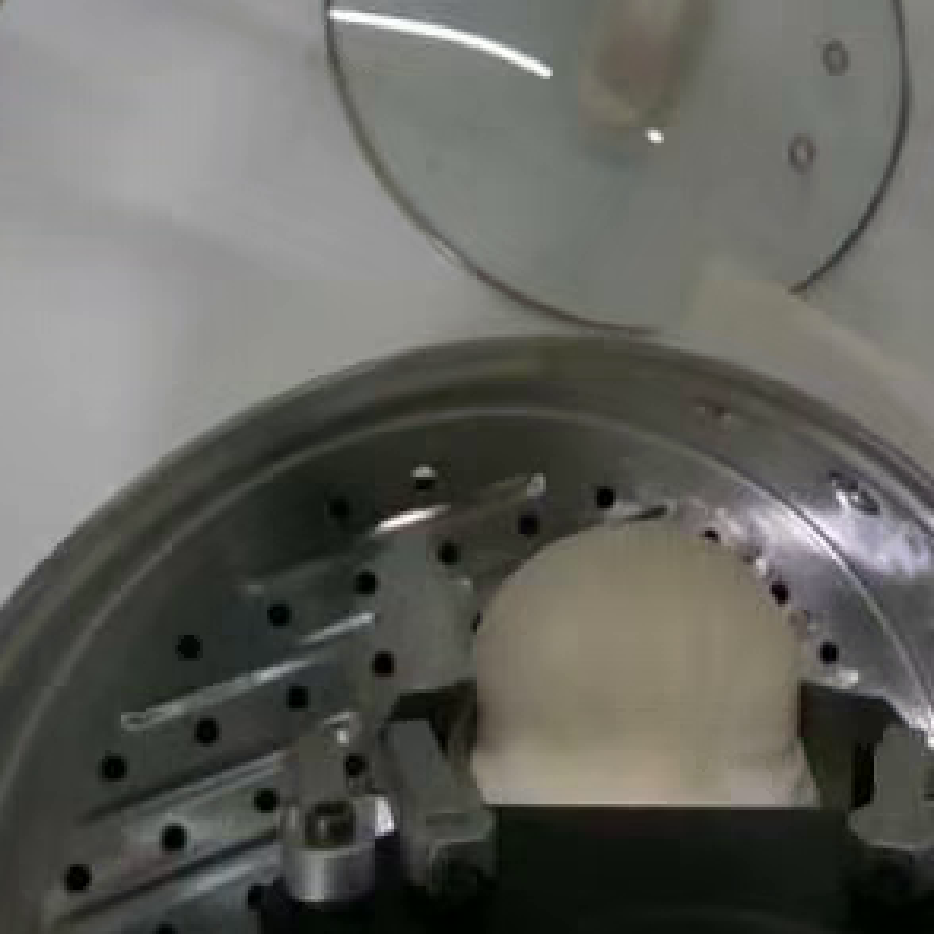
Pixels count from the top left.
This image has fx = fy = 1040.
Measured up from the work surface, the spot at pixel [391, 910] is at 12.6 inches.
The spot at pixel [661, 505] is 5.8 inches above the work surface.
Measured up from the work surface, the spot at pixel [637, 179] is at 0.0 inches.
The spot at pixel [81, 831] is 5.9 inches above the work surface.
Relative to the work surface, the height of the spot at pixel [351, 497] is 5.8 inches.
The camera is 17.6 inches above the work surface.
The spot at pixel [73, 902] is 5.9 inches above the work surface.
